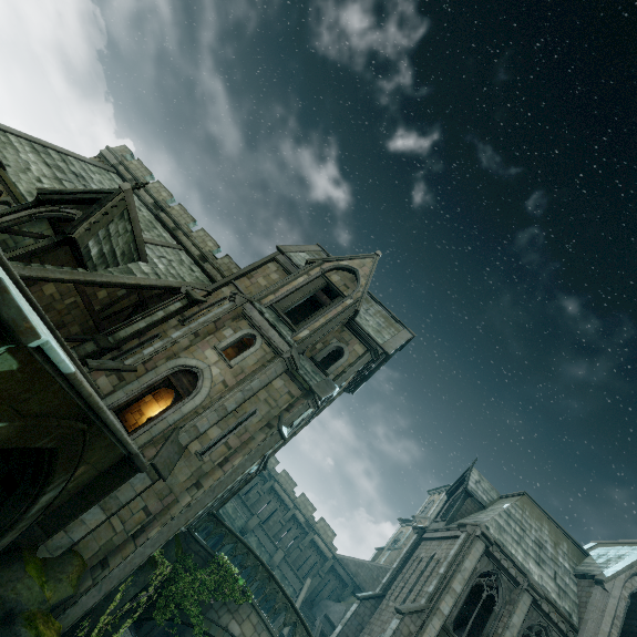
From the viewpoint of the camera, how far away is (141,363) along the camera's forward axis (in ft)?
50.6

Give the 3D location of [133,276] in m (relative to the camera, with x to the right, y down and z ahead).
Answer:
(-9.34, -2.13, 17.57)

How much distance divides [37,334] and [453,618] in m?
24.4

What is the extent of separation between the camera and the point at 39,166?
64.6ft

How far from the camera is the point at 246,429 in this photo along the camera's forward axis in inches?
625

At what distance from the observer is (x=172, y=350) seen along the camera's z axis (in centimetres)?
1624

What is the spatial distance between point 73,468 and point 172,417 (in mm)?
5716

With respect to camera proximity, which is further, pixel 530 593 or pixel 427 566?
pixel 427 566

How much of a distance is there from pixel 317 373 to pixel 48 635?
42.8ft

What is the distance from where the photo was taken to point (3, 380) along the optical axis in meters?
5.50

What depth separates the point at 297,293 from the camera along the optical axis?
809 inches

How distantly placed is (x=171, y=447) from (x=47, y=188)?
12.0 meters

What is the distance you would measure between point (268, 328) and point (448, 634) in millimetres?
18457

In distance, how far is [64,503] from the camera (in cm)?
1081

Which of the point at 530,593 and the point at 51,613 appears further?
the point at 530,593

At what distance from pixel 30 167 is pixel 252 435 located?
748 inches

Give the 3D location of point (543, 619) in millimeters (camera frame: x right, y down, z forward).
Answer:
(12523, 16801, 20685)

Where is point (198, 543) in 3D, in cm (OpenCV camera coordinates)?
(-533, 997, 1595)

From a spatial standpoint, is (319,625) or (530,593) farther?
(319,625)

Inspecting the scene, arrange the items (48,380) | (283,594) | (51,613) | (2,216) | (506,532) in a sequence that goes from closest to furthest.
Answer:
1. (48,380)
2. (51,613)
3. (2,216)
4. (283,594)
5. (506,532)

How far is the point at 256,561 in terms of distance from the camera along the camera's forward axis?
645 inches

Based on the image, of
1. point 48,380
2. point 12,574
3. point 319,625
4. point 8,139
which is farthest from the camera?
point 319,625

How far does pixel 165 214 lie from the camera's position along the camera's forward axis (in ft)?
83.4
